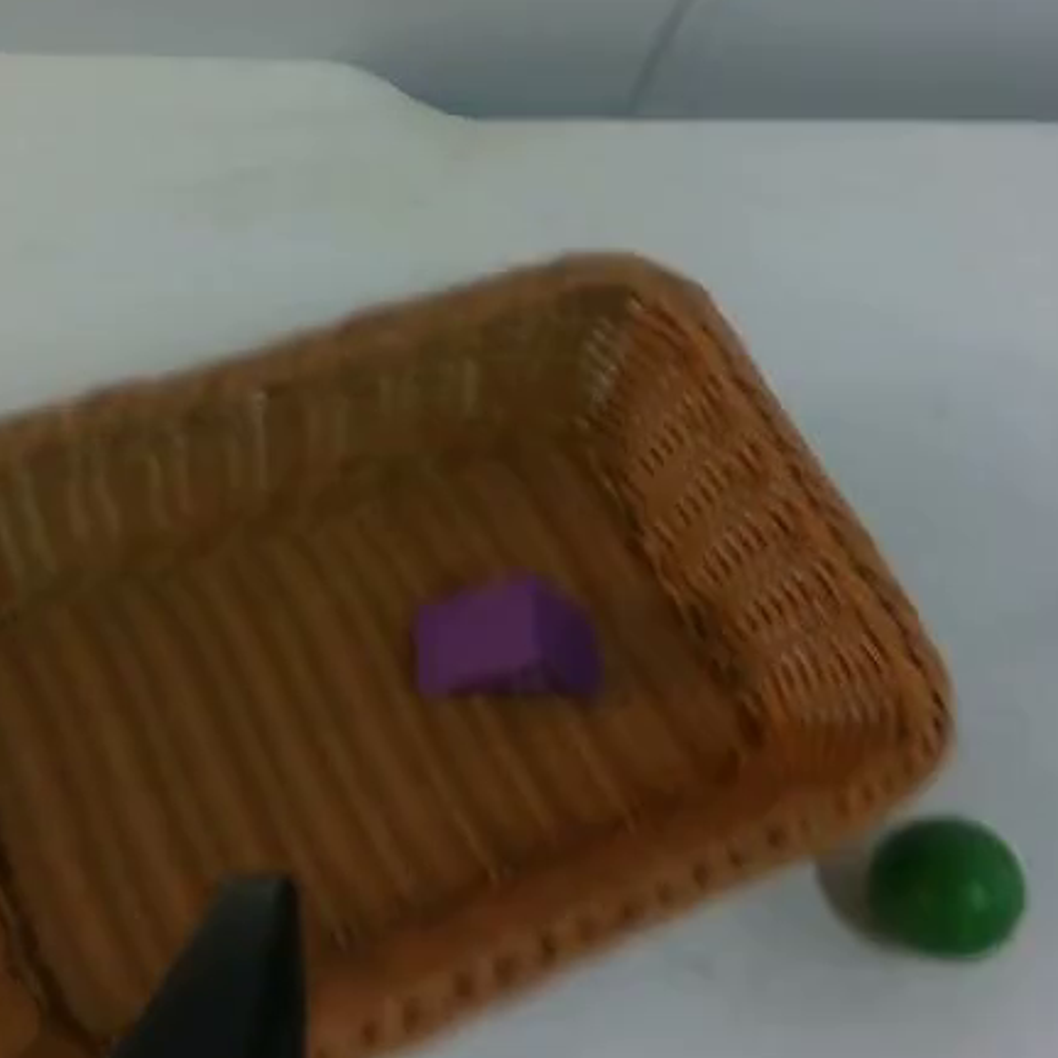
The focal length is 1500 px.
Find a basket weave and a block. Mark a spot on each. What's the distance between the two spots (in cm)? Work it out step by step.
Basket weave: pixel (94, 662), depth ≈ 46.6 cm
Block: pixel (495, 637), depth ≈ 46.4 cm
Gap in the image plane ≈ 12.5 cm
Depth gap = 46.6 − 46.4 = 0.2 cm
Straight-line distance = √(gap in the image plane² + depth gap²) = √(12.5² + 0.2²) = 12.5 cm
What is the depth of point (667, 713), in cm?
49.2
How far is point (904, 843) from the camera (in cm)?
46.1
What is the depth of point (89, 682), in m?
0.463
